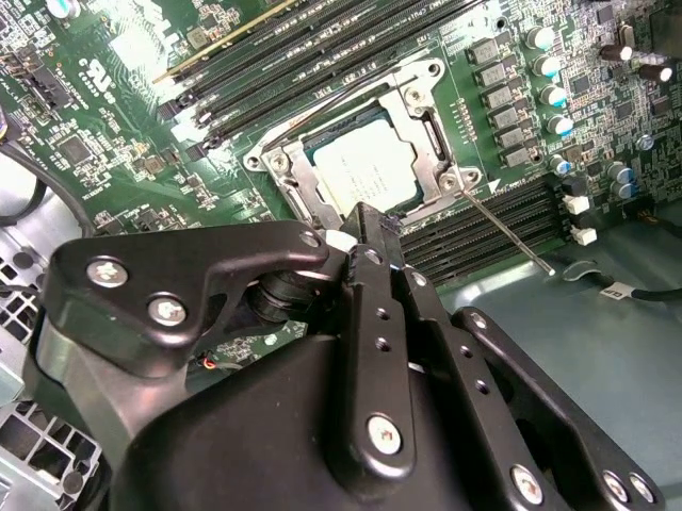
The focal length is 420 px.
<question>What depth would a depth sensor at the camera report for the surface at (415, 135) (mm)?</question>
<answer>194</answer>
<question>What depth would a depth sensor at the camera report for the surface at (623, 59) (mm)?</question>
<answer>175</answer>
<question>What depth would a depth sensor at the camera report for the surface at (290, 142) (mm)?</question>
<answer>197</answer>
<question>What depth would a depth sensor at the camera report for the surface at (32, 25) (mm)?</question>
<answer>175</answer>
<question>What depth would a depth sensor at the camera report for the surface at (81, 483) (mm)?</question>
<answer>226</answer>
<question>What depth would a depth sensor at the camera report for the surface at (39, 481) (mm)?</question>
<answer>209</answer>
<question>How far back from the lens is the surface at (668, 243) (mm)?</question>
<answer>204</answer>
